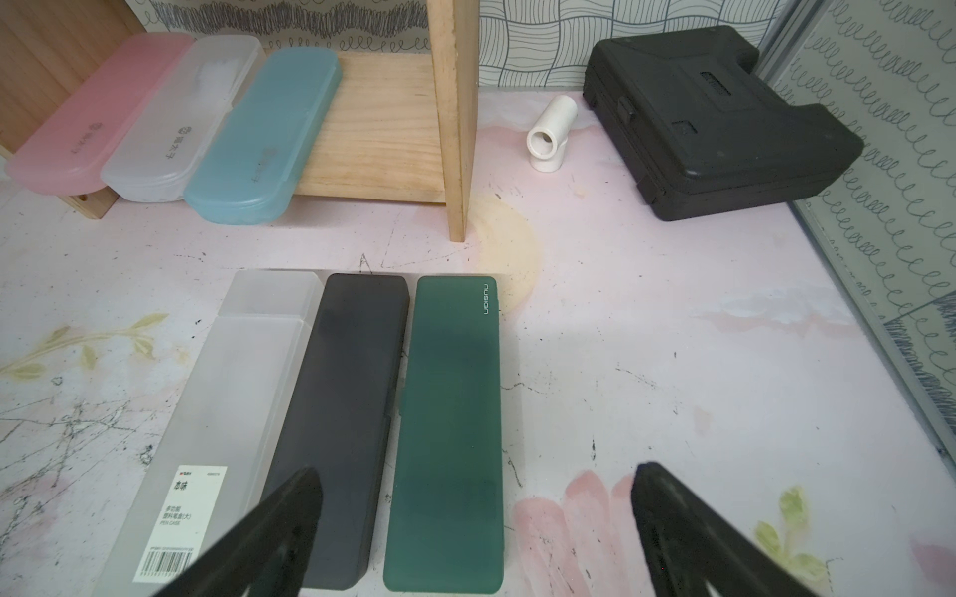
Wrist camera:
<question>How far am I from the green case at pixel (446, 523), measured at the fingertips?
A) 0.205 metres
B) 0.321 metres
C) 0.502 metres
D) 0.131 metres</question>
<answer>D</answer>
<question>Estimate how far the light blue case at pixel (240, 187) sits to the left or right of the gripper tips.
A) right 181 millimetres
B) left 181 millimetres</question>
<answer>B</answer>
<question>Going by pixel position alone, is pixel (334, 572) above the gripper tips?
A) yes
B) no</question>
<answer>B</answer>
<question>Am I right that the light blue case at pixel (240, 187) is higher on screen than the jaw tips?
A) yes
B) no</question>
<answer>A</answer>
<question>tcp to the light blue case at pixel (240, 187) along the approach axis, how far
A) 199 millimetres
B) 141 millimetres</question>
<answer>A</answer>
